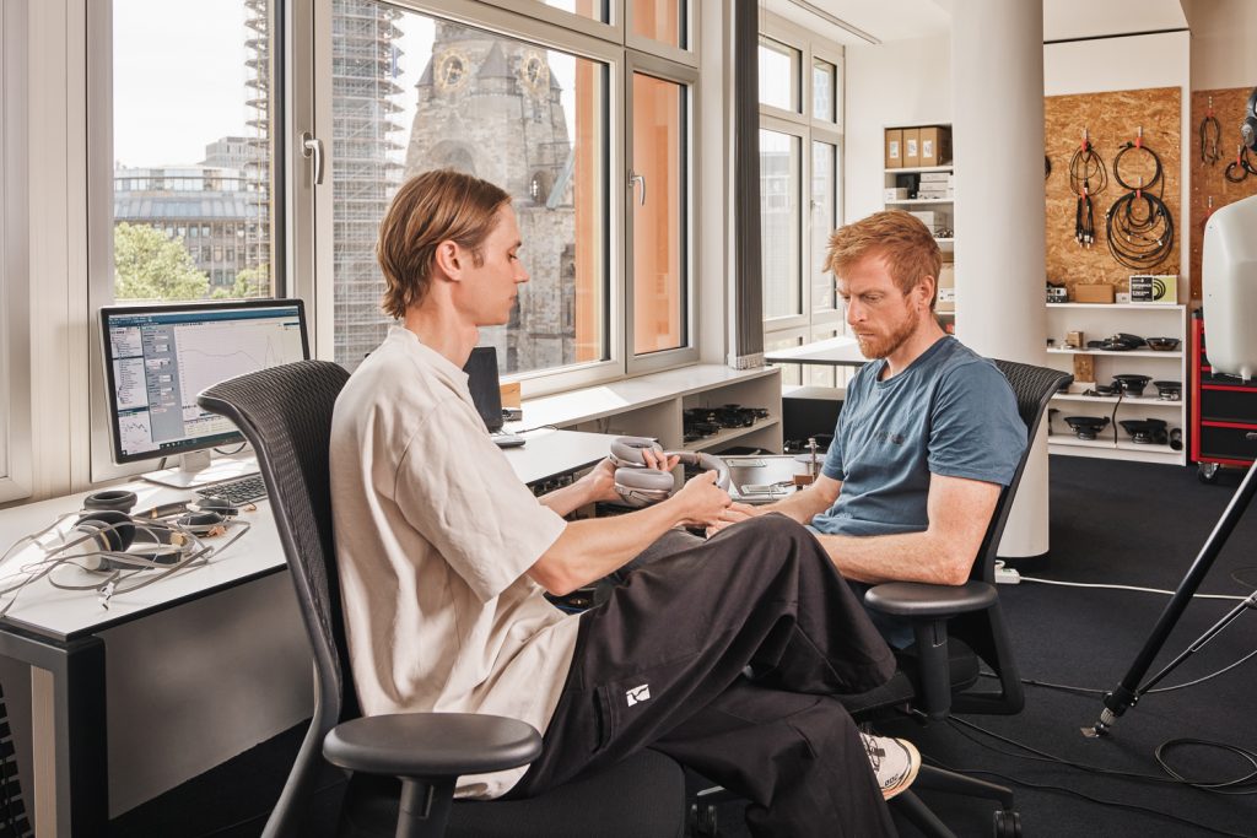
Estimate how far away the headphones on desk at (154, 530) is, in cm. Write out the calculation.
Edge pixels: (69, 528), (235, 528)
True span ≈ 31.3 cm
Span in the image = 235 − 69 = 166 px
Focal length ≈ 1090 px
Distance = focal length × true span ÷ span in the image = 1090 × 31.3 ÷ 166 = 205.5 cm
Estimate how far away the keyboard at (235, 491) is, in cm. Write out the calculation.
Edge pixels: (199, 496), (263, 479)
True span ≈ 15.1 cm
Span in the image = √((263 − 199)² + (496 − 479)²) = 66 px
Distance = focal length × true span ÷ span in the image = 1090 × 15.1 ÷ 66 = 249.4 cm
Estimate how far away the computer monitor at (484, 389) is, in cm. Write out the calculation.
Edge pixels: (480, 346), (489, 432)
True span ≈ 26.8 cm
Span in the image = √((489 − 480)² + (432 − 346)²) = 86 px
Distance = focal length × true span ÷ span in the image = 1090 × 26.8 ÷ 86 = 339.7 cm
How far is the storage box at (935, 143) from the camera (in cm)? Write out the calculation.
Edge pixels: (934, 125), (934, 166)
True span ≈ 28.5 cm
Span in the image = 166 − 125 = 41 px
Distance = focal length × true span ÷ span in the image = 1090 × 28.5 ÷ 41 = 757.7 cm
